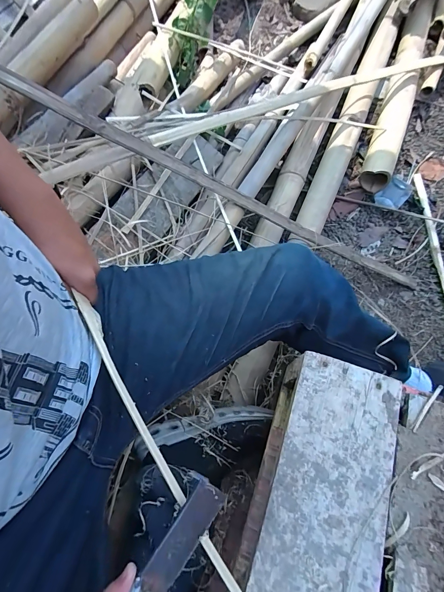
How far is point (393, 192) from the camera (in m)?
0.814
